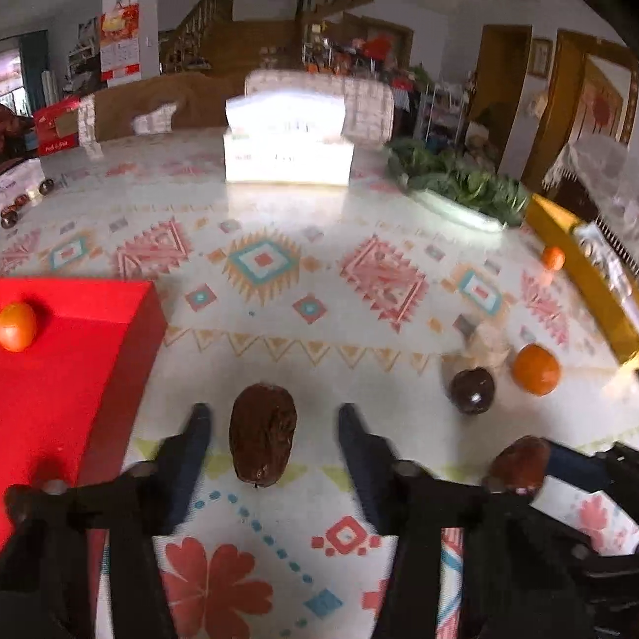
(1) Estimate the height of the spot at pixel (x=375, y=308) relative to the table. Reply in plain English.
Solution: It's 0.0 centimeters up.
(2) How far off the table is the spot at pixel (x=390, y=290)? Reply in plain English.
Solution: Its height is 0.0 centimeters.
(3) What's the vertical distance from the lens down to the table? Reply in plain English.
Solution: The camera is at 13.8 centimeters.
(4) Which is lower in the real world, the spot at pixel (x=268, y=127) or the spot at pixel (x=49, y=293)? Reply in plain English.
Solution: The spot at pixel (x=49, y=293) is lower.
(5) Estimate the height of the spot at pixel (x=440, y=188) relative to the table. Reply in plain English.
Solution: Its height is 3.0 centimeters.
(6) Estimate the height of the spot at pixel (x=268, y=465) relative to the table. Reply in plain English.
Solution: It's 2.0 centimeters up.
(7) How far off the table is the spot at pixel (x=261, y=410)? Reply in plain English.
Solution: Its height is 2.4 centimeters.
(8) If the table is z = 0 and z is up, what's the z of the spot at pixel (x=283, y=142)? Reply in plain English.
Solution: It's 5.1 centimeters up.
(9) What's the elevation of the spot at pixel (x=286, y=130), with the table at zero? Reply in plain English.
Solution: Its height is 6.1 centimeters.
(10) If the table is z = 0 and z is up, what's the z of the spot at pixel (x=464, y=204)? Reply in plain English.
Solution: It's 2.0 centimeters up.
